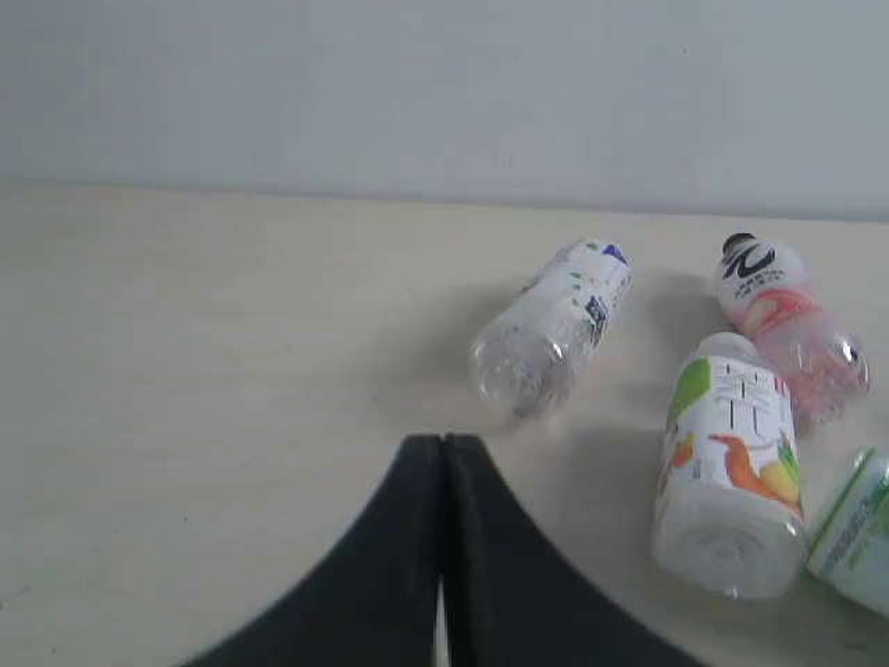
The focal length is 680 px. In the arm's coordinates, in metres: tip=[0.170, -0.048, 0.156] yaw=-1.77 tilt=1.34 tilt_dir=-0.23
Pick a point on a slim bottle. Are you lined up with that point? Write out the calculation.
Slim bottle: at (554, 327)
Going straight down, the gripper lands: below the image
Gap right in the image ~ 0.082 m
Gap up in the image ~ 0.247 m
Image right, in the arm's axes = (cos(yaw), sin(yaw)) = (cos(-1.77), sin(-1.77)) = (-0.198, -0.980)
Image up, in the arm's axes = (-sin(yaw), cos(yaw)) = (0.980, -0.198)
Move = gap right * image right + gap up * image up = 0.082 * (-0.198, -0.980) + 0.247 * (0.980, -0.198) = (0.226, -0.129) m
Goal = tip + move = (0.170, -0.048) + (0.226, -0.129) = (0.396, -0.177) m
Distance to move = sqrt(0.226**2 + (-0.129)**2) = 0.260 m
Lined up (within 0.02 m)? 0.260 >= 0.02, so no
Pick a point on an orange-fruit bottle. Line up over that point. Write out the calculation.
Orange-fruit bottle: at (729, 460)
Going straight down, the gripper lands: below the image
Gap right in the image ~ 0.149 m
Gap up in the image ~ 0.144 m
Image right, in the arm's axes = (cos(yaw), sin(yaw)) = (cos(-1.77), sin(-1.77)) = (-0.198, -0.980)
Image up, in the arm's axes = (-sin(yaw), cos(yaw)) = (0.980, -0.198)
Move = gap right * image right + gap up * image up = 0.149 * (-0.198, -0.980) + 0.144 * (0.980, -0.198) = (0.112, -0.175) m
Goal = tip + move = (0.170, -0.048) + (0.112, -0.175) = (0.282, -0.223) m
Distance to move = sqrt(0.112**2 + (-0.175)**2) = 0.208 m
Lined up to begin with (within 0.02 m)? 0.208 >= 0.02, so no
